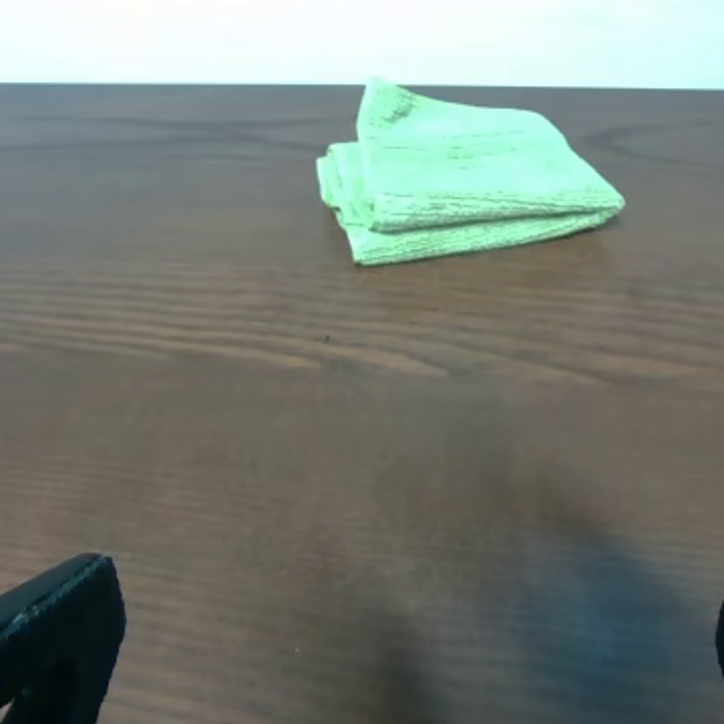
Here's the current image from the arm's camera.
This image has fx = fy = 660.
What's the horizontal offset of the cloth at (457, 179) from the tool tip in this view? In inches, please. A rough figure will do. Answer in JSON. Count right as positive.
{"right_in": 1}
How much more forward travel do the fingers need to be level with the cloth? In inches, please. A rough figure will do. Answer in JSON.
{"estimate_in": 12}
